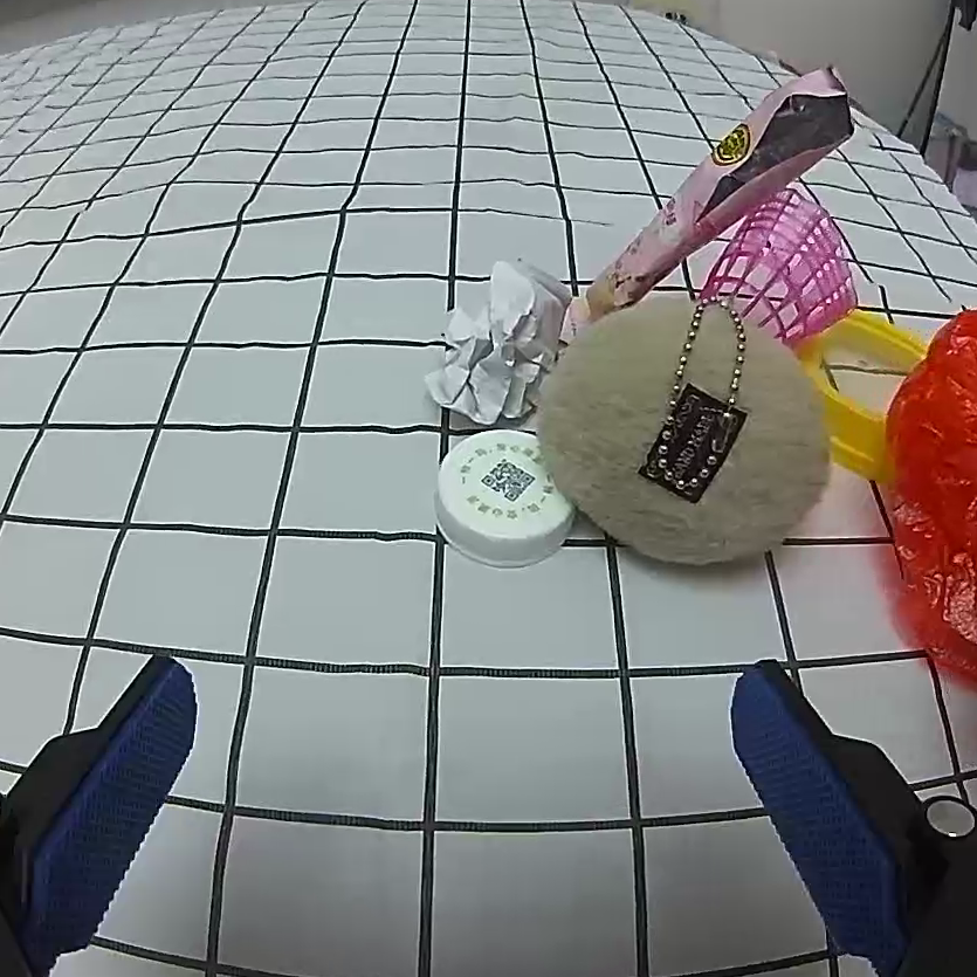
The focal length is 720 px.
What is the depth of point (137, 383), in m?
0.230
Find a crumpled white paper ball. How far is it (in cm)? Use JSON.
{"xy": [499, 352], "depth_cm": 19.9}
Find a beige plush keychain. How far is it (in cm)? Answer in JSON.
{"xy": [682, 447], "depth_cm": 15.7}
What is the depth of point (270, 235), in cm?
28.4
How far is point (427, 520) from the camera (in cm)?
19.8
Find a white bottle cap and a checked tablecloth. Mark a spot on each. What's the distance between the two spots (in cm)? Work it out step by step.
White bottle cap: pixel (506, 497), depth ≈ 18.9 cm
Checked tablecloth: pixel (112, 386), depth ≈ 22.9 cm
Gap across the image ≈ 13.9 cm
Depth gap = 22.9 − 18.9 = 4.0 cm
Total distance = √(gap across the image² + depth gap²) = √(13.9² + 4.0²) = 14.5 cm
